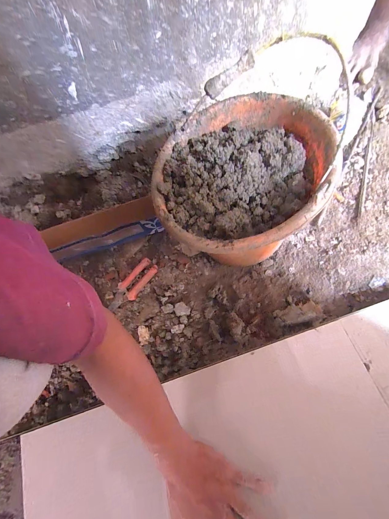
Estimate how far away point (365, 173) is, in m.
0.539
